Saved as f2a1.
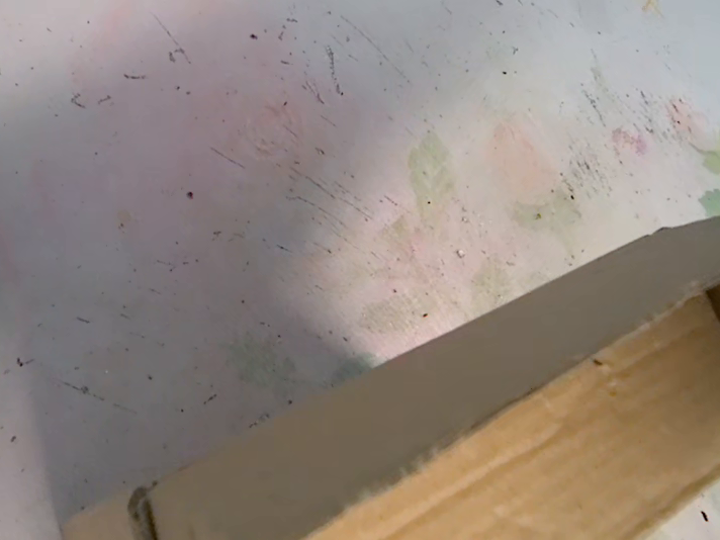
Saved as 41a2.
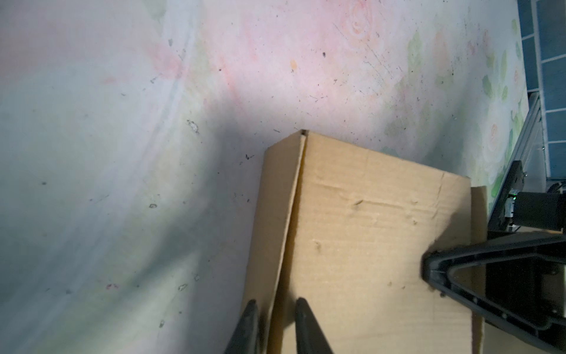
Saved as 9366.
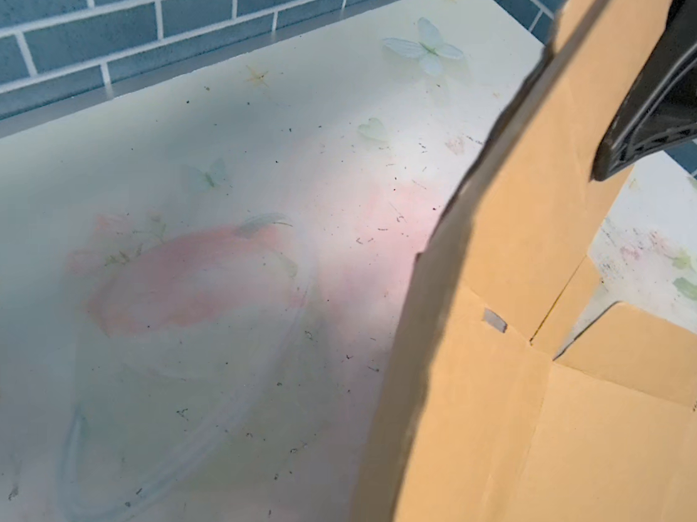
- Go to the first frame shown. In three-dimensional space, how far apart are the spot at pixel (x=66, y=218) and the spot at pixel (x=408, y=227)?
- Around 17.1 centimetres, point to point.
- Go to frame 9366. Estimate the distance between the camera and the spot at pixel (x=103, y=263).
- Approximately 32.7 centimetres.
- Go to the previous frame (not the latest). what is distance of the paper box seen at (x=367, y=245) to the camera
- Somewhere near 11.6 centimetres.
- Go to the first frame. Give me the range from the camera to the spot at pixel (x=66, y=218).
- The depth is 27.3 centimetres.
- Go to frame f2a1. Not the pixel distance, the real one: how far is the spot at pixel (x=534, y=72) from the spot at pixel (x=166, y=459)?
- roughly 31.7 centimetres
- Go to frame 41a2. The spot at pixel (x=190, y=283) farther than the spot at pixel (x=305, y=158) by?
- It's 2.3 centimetres deeper.
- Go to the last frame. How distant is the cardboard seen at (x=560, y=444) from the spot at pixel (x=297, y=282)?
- Best guess: 22.8 centimetres.
